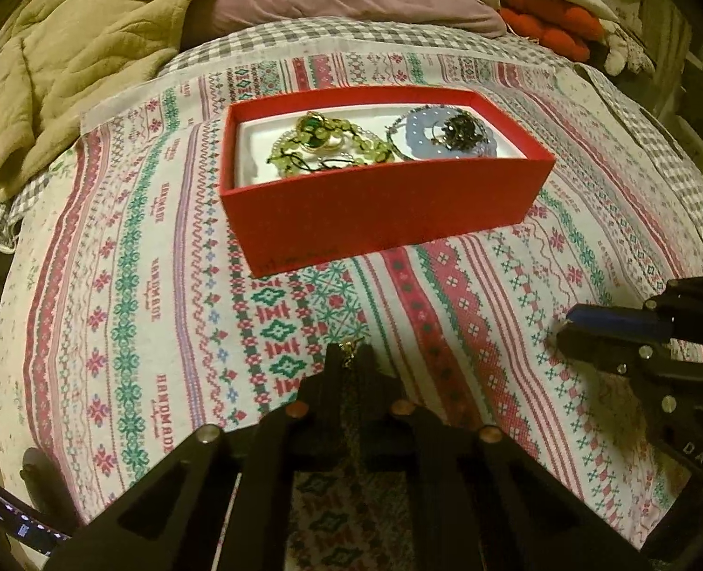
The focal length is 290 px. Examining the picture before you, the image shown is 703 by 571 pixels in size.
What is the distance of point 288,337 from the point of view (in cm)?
12.9

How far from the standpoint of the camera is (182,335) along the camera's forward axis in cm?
12.5

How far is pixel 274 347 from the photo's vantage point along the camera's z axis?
125 mm

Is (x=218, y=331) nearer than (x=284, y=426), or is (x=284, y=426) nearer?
(x=284, y=426)

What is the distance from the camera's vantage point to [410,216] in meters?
0.14

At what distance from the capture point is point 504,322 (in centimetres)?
13.7

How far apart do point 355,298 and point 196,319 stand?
3.18 inches

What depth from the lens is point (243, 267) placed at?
0.472 feet

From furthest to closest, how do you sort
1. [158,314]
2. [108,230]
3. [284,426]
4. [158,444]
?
[108,230], [158,314], [158,444], [284,426]

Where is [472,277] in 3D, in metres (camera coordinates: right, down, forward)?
(0.067, -0.004, 0.149)

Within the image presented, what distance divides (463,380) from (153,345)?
0.513ft

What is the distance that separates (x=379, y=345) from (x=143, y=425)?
0.13 metres

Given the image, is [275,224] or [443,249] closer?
[275,224]

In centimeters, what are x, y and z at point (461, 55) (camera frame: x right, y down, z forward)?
(16.5, -34.2, 30.1)

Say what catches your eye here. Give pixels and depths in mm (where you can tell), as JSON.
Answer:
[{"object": "red box", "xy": [373, 211], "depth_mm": 126}, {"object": "checked sheet", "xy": [312, 35]}, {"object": "small gold clasp", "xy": [348, 357]}, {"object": "olive quilt", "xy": [70, 66]}, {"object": "pale blue bead bracelet", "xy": [419, 127]}]

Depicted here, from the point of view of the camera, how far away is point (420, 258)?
0.15m

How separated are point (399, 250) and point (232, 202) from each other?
0.294 ft

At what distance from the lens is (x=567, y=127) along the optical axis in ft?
0.86
